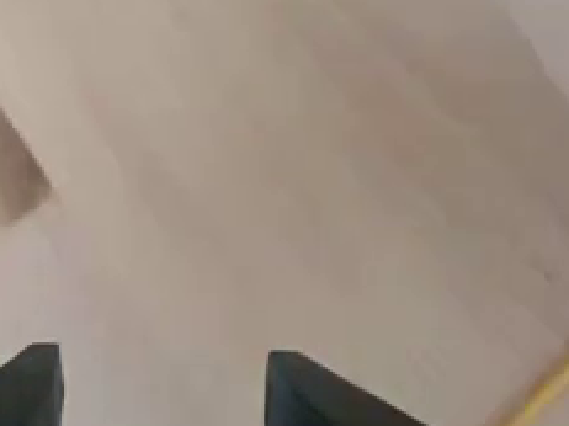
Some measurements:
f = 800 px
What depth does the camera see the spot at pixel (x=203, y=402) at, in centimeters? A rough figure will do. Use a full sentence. The distance between the lens and the spot at pixel (x=203, y=402) is 18 cm.
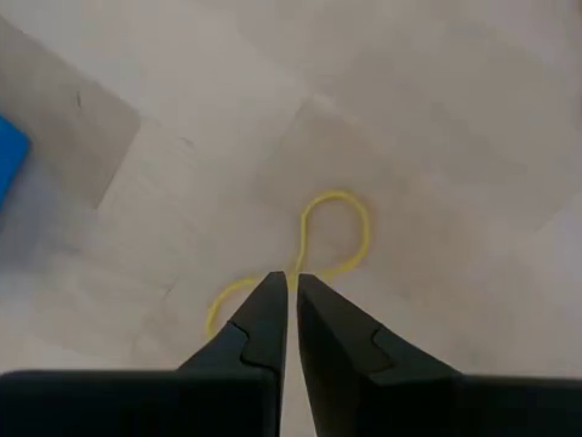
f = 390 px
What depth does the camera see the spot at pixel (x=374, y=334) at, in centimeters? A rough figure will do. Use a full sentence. The distance between the lens and the spot at pixel (x=374, y=334) is 7 cm.
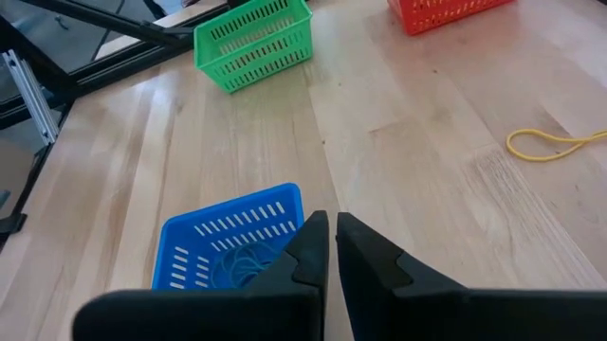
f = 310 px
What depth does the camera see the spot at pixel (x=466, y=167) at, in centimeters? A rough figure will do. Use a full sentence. The distance between the lens and the spot at pixel (x=466, y=167) is 25 cm.
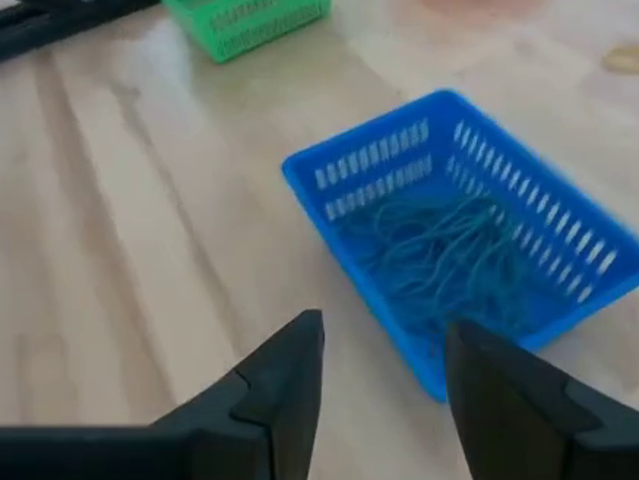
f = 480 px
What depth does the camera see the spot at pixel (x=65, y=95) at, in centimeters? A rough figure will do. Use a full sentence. The distance between the lens and the spot at pixel (x=65, y=95) is 45 cm.
